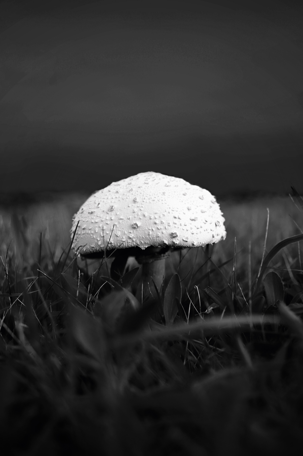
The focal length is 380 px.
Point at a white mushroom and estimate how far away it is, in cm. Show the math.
Location: (148, 219)
Endpoints: (73, 225), (222, 215)
Apparent span = √((222 - 73)² + (225 - 215)²) = 149 px
True span ≈ 12.1 cm
Distance = focal length · true span / apparent span = 380 · 12.1 / 149 = 30.9 cm
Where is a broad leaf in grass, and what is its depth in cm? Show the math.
Location: (87, 332)
Endpoints: (72, 305), (102, 359)
Apparent span = √((102 - 72)² + (359 - 305)²) = 62 px
True span ≈ 2.8 cm
Distance = focal length · true span / apparent span = 380 · 2.8 / 62 = 17.2 cm
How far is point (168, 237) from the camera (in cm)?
29.9
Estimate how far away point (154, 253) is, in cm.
36.0
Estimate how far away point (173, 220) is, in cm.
30.2
